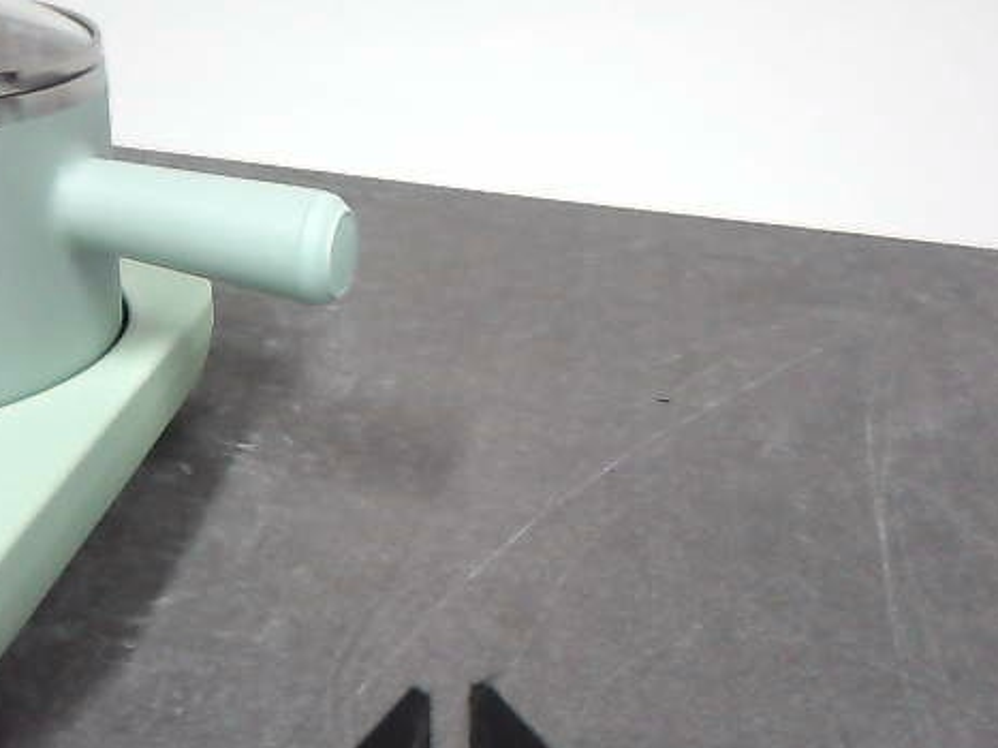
Give an estimate of the overall length of the handle. I need it in inches. Roughly 3.4 inches
Give me the width of the handle, please. I need it in inches. Roughly 1.2 inches
